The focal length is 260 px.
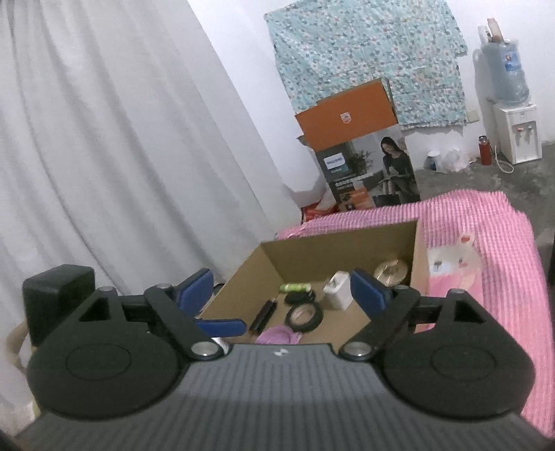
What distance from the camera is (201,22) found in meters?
1.262

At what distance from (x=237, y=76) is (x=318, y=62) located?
2.111ft

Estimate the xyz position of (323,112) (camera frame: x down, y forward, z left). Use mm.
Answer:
(-483, 1143, -191)

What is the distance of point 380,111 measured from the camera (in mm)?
1053

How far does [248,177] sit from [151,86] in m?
0.904

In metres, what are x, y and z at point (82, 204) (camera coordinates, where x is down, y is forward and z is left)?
(-0.045, 0.957, 0.961)

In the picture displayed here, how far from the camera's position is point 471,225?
0.405 m

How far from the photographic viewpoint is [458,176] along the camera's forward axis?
4.560ft

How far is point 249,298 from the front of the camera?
1.554ft

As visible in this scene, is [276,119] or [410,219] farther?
[276,119]

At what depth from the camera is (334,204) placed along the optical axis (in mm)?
1574

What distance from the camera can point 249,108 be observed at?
1513 mm

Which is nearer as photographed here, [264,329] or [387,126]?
[264,329]

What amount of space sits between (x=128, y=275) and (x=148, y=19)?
66.76 inches

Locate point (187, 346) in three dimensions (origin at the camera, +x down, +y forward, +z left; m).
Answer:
(0.033, 0.055, 0.024)

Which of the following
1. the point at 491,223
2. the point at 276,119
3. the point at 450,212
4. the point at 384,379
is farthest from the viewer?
the point at 276,119

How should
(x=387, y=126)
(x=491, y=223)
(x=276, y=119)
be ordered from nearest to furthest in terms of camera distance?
(x=491, y=223) < (x=387, y=126) < (x=276, y=119)

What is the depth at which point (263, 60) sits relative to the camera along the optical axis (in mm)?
1728

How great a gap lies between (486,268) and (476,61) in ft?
5.485

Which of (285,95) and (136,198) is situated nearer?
(136,198)

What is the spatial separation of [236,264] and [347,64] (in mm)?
1596

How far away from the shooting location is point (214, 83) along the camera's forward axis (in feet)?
4.817

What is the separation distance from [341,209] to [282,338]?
107.9 centimetres
